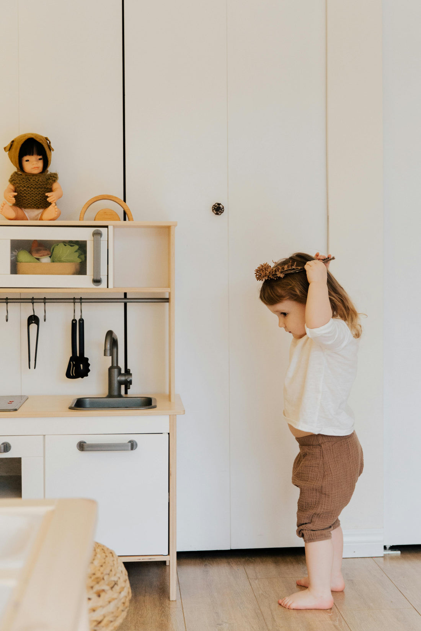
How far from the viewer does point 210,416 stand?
91.4 inches

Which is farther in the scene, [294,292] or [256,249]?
[256,249]

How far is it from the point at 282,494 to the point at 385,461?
0.49m

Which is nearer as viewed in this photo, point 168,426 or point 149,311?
point 168,426

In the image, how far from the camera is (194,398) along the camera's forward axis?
2.32 meters

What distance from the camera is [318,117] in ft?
7.70

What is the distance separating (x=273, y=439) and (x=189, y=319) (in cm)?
65

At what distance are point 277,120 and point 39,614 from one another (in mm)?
2229

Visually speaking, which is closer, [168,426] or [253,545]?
[168,426]

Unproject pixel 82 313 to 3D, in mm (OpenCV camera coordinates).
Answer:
(-557, -9, 2287)

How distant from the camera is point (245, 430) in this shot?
2.33m

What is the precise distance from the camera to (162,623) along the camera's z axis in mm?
1785

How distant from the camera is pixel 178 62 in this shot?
229cm

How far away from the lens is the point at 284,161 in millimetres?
2340

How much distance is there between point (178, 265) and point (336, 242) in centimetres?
71

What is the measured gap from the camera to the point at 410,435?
2.38m

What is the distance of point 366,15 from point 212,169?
37.8 inches

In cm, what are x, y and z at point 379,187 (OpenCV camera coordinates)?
(75, -57, 233)

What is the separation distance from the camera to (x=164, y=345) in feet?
7.58

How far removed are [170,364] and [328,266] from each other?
807mm

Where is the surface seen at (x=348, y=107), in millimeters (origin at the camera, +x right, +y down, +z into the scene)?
(611, -926, 2326)
